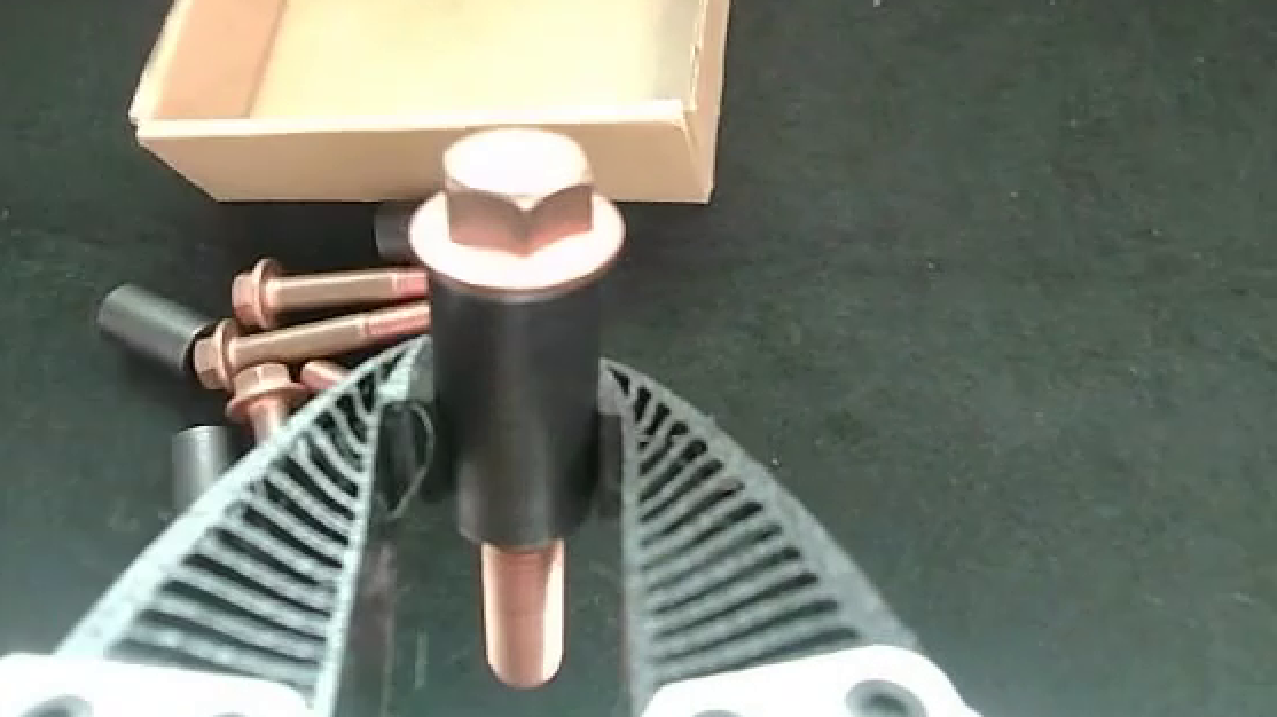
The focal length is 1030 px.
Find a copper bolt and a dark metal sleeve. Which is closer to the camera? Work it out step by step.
Copper bolt: pixel (225, 351), depth ~ 27.6 cm
Dark metal sleeve: pixel (514, 356), depth ~ 10.4 cm
Depths: 10.4 < 27.6
Answer: dark metal sleeve
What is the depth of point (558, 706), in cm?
22.9
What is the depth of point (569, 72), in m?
0.309
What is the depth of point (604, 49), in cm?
31.0
